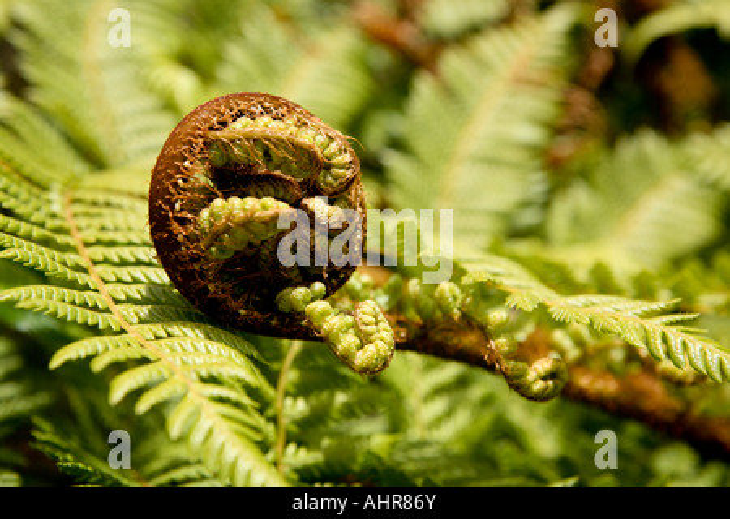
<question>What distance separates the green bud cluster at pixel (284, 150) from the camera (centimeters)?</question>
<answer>18.7cm</answer>
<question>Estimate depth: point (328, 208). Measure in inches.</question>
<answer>7.5in</answer>
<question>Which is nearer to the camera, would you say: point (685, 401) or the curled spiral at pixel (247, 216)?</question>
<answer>The curled spiral at pixel (247, 216)</answer>
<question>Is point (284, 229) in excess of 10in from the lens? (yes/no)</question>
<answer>No</answer>
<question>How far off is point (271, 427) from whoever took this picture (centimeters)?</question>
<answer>23.0cm</answer>
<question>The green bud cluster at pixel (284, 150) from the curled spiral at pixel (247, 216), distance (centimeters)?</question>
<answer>1.7cm</answer>
